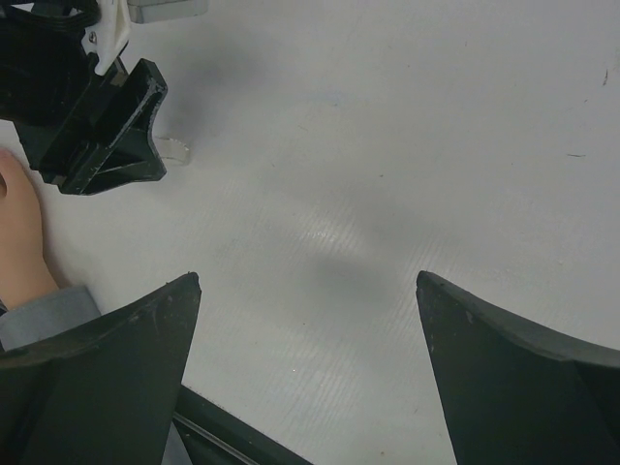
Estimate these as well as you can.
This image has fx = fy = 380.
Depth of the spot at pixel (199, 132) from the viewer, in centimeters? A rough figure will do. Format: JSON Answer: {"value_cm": 36}
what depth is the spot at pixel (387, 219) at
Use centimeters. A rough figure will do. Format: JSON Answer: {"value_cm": 33}
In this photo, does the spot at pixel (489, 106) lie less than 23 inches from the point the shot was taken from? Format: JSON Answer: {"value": true}
